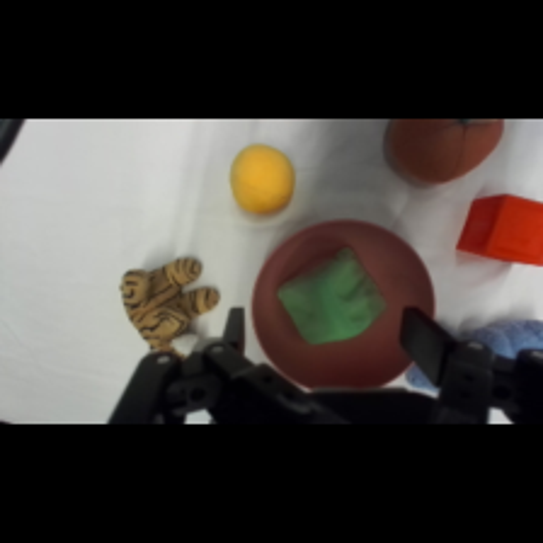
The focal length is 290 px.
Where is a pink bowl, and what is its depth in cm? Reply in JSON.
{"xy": [282, 335], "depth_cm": 32.6}
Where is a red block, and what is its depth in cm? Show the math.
Location: (505, 229)
Endpoints: (498, 257), (512, 196)
Apparent span = sqrt((512 - 498)^2 + (257 - 196)^2) = 63 px
Real span: about 5.8 cm
Depth = focal length * real span / apparent span = 290 * 5.8 / 63 = 26.7 cm
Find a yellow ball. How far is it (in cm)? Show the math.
Location: (263, 180)
Endpoints: (263, 146), (263, 214)
Apparent span = 214 - 146 = 68 px
Real span: about 6.3 cm
Depth = focal length * real span / apparent span = 290 * 6.3 / 68 = 26.9 cm
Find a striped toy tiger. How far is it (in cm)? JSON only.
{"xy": [163, 301], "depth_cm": 32.3}
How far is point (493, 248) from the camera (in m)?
0.284
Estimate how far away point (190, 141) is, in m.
0.336
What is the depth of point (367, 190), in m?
0.331
